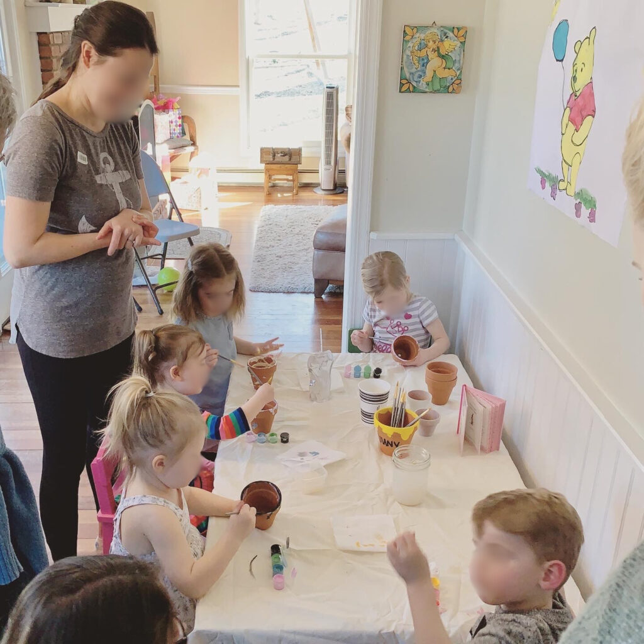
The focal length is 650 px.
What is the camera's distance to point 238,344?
7.47 feet

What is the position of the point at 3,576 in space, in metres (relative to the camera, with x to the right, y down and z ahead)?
(-0.61, 0.48, 1.23)

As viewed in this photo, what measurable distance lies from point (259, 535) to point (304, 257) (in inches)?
152

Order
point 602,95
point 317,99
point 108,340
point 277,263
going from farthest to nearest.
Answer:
point 317,99
point 277,263
point 108,340
point 602,95

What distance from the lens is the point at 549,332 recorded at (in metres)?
1.74

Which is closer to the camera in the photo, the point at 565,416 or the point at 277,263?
the point at 565,416

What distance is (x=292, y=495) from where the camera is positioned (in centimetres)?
152

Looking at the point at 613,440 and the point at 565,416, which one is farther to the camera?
the point at 565,416

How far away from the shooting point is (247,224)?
19.5 ft

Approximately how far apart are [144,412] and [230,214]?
16.7ft

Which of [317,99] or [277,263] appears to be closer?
[277,263]

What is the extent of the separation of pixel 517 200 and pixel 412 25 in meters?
0.85

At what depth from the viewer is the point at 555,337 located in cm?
170

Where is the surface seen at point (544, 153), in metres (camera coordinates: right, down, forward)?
(0.61, -0.46, 1.77)

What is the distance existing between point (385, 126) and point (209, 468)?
1.48 m

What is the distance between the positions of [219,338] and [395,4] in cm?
138

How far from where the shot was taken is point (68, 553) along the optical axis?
1829mm

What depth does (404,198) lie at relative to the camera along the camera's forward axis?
262cm

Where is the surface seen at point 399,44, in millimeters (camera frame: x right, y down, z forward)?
(291, -1041, 2420)

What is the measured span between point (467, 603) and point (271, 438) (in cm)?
68

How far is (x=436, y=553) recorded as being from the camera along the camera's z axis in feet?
4.42

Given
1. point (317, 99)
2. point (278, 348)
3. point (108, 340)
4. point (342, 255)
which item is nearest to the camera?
point (108, 340)

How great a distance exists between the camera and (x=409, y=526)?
1.43 m
